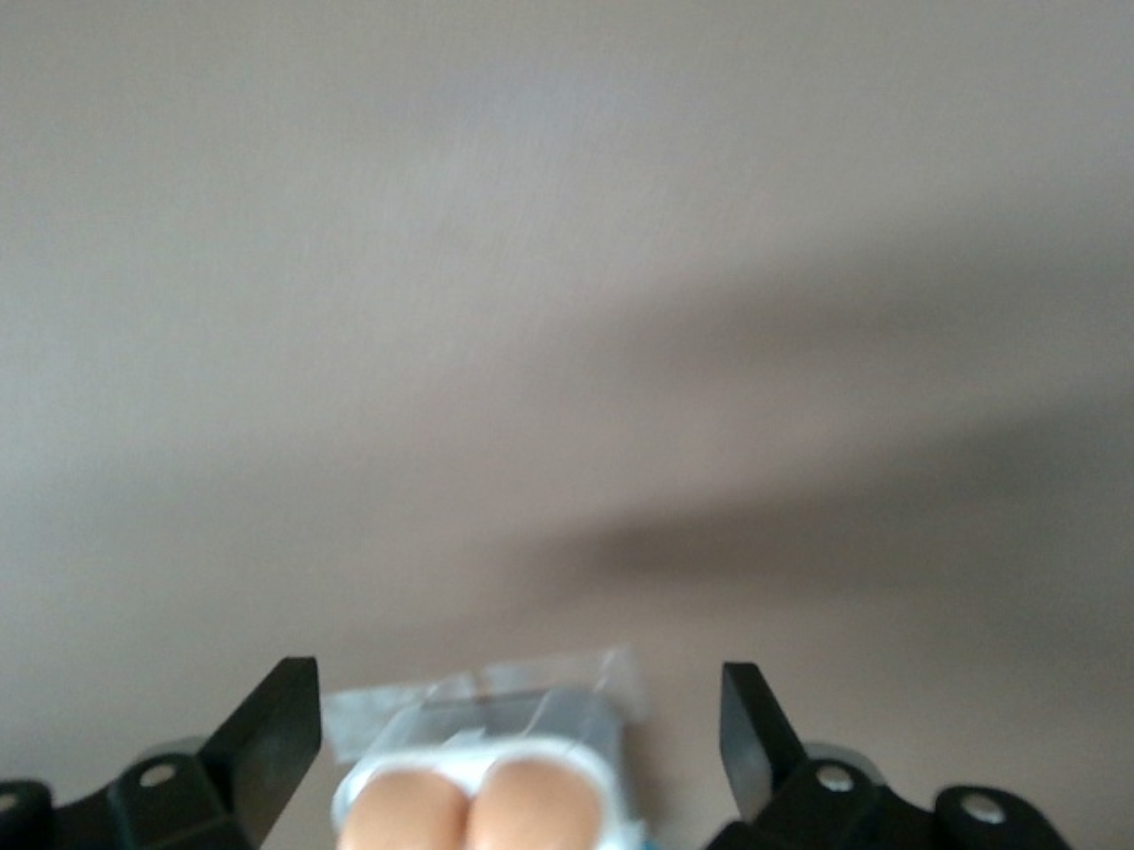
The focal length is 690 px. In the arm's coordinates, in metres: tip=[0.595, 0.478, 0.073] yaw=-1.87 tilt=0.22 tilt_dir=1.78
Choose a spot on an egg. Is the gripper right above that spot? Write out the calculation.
Egg: at (534, 804)
Where the gripper would land: (582, 547)
Error right in the image ≈ -0.008 m
Error up in the image ≈ -0.068 m
Image right, in the arm's axes = (cos(yaw), sin(yaw)) = (cos(-1.87), sin(-1.87)) = (-0.295, -0.956)
Image up, in the arm's axes = (-sin(yaw), cos(yaw)) = (0.956, -0.295)
Move = error right × image right + error up × image up = -0.008 × (-0.295, -0.956) + (-0.068) × (0.956, -0.295) = (-0.063, 0.028) m
Target = tip + move = (0.595, 0.478) + (-0.063, 0.028) = (0.532, 0.506) m
Distance to move = √((-0.063)² + 0.028²) = 0.069 m
Lined up (within 0.02 m)? 0.069 ≥ 0.02, so no
